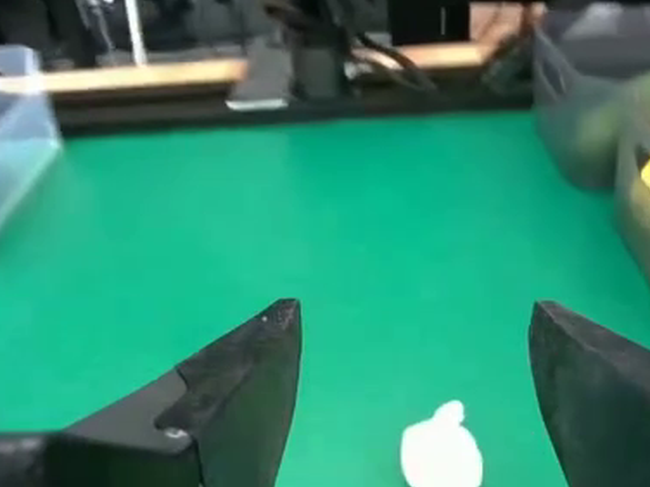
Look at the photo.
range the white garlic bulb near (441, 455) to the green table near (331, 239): 17.0 centimeters
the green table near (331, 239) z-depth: 35.7 centimeters
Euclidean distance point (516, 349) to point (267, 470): 23.0 centimeters
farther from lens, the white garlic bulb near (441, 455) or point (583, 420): the white garlic bulb near (441, 455)
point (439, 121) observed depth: 46.7 centimeters
